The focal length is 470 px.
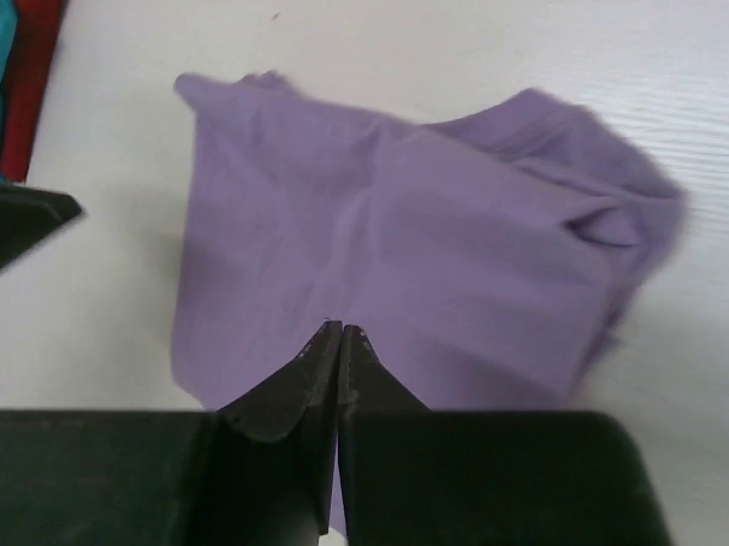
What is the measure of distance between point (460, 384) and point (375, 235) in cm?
8.8

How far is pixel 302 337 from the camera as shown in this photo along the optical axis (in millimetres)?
291

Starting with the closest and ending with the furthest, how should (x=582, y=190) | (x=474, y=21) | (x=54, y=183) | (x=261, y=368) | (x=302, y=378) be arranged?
1. (x=302, y=378)
2. (x=582, y=190)
3. (x=474, y=21)
4. (x=261, y=368)
5. (x=54, y=183)

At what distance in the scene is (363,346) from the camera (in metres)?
0.119

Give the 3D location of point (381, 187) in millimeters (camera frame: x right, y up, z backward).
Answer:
(9, 44, -243)

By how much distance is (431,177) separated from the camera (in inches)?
8.79

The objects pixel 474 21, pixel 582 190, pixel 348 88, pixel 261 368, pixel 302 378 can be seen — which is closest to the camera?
pixel 302 378

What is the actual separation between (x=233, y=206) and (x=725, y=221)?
0.868 ft

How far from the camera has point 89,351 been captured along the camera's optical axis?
0.447 meters

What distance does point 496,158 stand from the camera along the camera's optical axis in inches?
8.87

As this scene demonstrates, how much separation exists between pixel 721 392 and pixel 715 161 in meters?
0.088

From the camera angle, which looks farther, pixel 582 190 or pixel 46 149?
pixel 46 149

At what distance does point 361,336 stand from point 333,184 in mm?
150

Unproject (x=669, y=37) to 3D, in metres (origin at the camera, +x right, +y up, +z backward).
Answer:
(0.120, 0.093, -0.187)

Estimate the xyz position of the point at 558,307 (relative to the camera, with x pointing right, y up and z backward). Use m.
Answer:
(0.083, -0.015, -0.202)

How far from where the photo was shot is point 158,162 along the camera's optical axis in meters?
0.376

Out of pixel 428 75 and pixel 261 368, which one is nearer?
pixel 428 75

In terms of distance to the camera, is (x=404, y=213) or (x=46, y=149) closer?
(x=404, y=213)

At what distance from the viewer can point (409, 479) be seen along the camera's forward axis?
0.101 feet

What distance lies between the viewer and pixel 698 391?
183mm

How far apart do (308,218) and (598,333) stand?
0.543 feet

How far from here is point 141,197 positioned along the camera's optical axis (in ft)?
1.285

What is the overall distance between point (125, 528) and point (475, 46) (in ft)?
0.813
